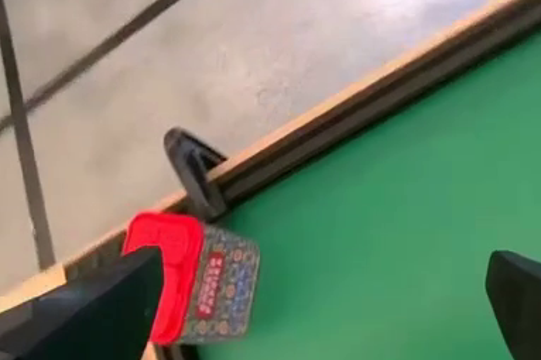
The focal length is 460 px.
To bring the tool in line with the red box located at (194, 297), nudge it left.
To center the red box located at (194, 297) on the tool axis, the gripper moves 2.1 inches left and 3.0 inches down.
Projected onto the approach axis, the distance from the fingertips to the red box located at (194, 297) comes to 4.2 inches.
